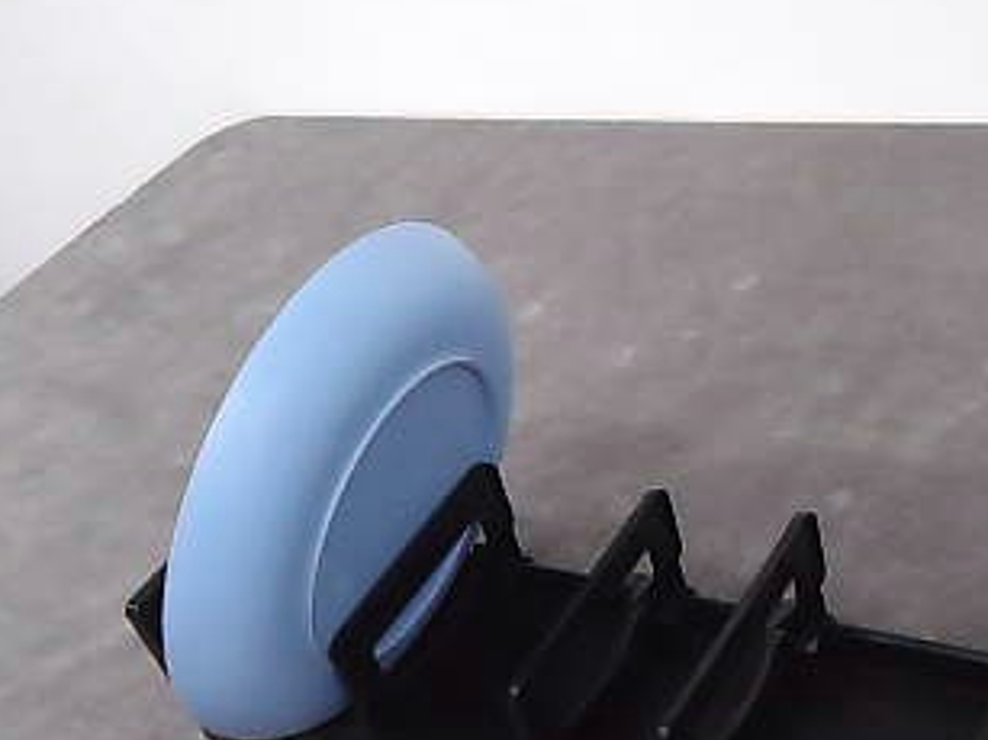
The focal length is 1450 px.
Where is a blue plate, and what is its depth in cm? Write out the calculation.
Pixel: (371, 394)
Edges: (187, 704), (470, 255)
Size in pixels = sqrt((470 - 187)^2 + (704 - 255)^2) = 531 px
Physical size ≈ 18.3 cm
Depth = focal length * physical size / size in pixels = 1450 * 18.3 / 531 = 50.0 cm
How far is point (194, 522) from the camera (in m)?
0.449
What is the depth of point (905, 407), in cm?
62.9
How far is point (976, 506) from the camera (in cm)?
57.2
